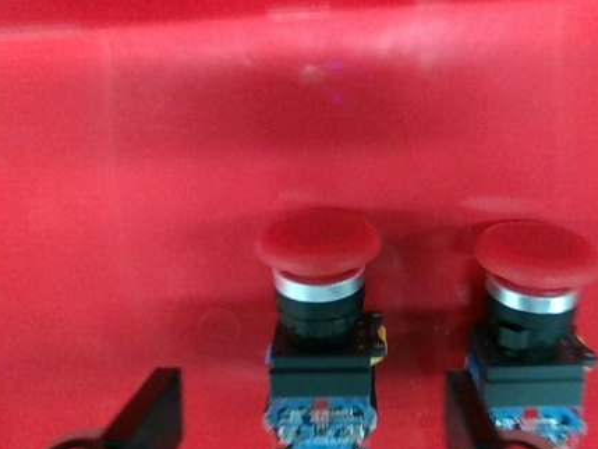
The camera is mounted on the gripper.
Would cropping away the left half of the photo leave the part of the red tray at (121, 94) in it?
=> No
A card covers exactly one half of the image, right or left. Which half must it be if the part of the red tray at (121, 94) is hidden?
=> Left
